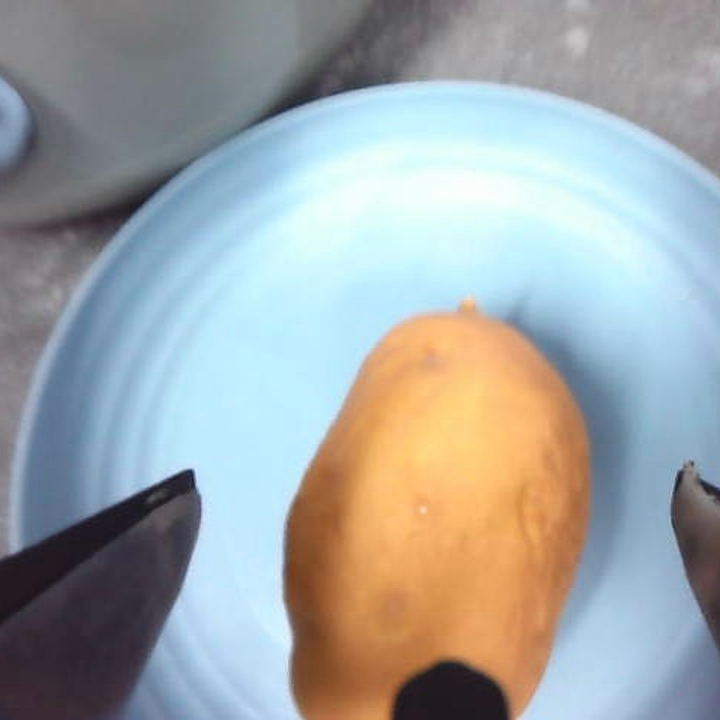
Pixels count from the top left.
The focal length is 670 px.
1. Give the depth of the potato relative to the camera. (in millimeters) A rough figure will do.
122
